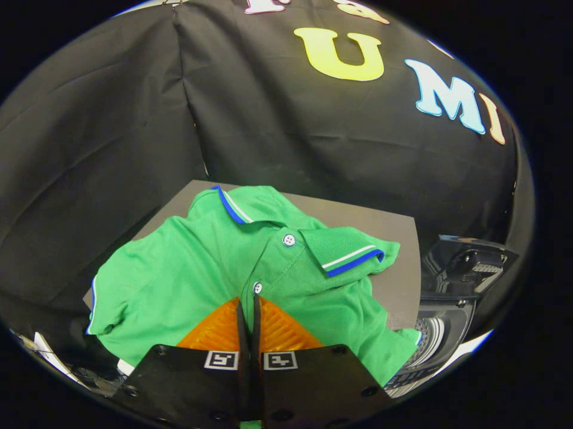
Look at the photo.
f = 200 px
Give the depth of the square black-and-white marker near 221,360 relative to the camera. Report lengths in centimeters. No need to be exact.
5

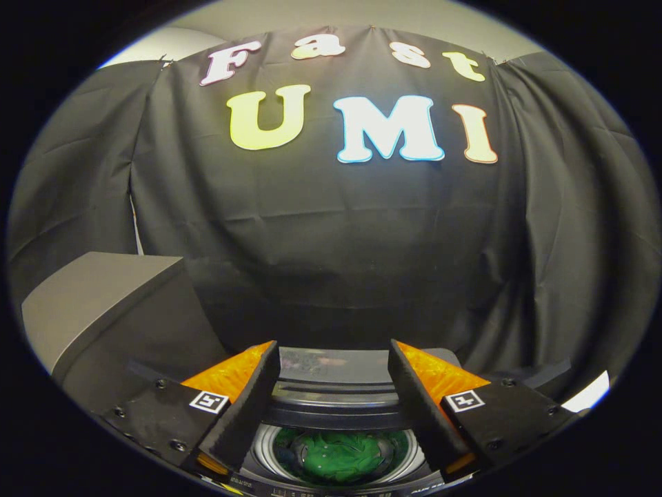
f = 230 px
Give the depth of the black cloth wall near 332,241 relative to the camera. Report lengths in centimeters. No need to be exact.
77

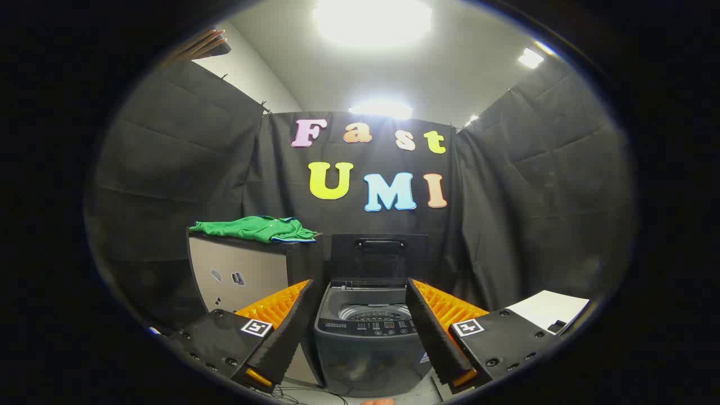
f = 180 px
Give the depth of the green clothes near 253,228 relative to the camera. Report lengths in centimeters. No need to be exact.
38

